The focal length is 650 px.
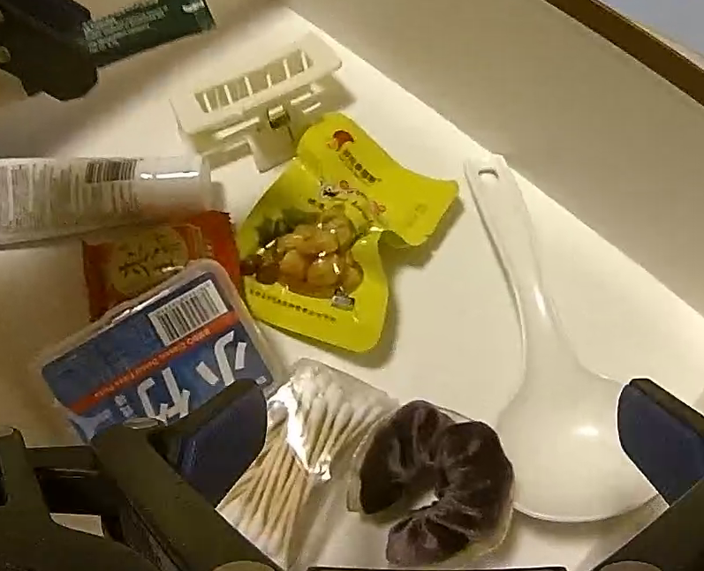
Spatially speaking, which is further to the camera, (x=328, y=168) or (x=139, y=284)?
(x=328, y=168)

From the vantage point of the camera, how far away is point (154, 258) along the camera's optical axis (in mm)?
267

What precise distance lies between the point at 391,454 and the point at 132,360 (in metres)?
0.098

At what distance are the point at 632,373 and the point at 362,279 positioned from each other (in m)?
0.126

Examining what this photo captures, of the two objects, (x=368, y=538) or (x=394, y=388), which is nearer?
(x=368, y=538)

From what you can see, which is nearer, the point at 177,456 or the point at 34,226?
the point at 177,456

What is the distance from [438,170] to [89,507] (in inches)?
10.36

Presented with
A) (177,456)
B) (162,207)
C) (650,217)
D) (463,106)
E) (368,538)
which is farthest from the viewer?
(463,106)

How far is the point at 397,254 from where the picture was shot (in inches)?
11.80

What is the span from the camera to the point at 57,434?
0.250 m

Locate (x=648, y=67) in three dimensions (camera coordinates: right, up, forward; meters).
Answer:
(0.107, 0.079, 0.214)

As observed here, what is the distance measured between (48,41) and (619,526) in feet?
0.867

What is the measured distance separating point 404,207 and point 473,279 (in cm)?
4.6

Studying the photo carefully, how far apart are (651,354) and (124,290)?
22.9 centimetres

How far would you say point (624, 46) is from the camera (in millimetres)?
217

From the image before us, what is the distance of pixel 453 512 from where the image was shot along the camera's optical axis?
0.212 meters

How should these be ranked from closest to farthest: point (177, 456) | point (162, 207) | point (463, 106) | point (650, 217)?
point (177, 456) → point (650, 217) → point (162, 207) → point (463, 106)

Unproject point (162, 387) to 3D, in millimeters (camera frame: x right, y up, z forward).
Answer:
(-69, -38, 233)

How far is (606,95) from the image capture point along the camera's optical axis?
241mm

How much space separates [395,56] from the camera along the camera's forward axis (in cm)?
33.0

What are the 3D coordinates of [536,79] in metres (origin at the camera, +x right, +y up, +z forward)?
(0.078, 0.088, 0.265)

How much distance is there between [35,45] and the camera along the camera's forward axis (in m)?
0.176

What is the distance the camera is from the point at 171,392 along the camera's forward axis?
0.234 metres
